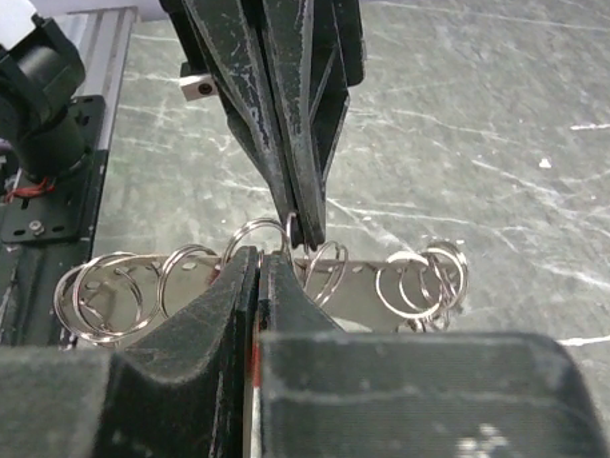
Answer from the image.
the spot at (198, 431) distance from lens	53 mm
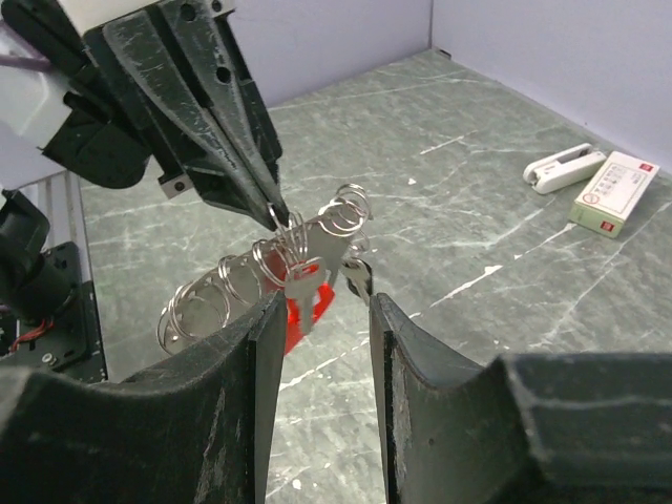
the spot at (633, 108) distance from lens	562 mm
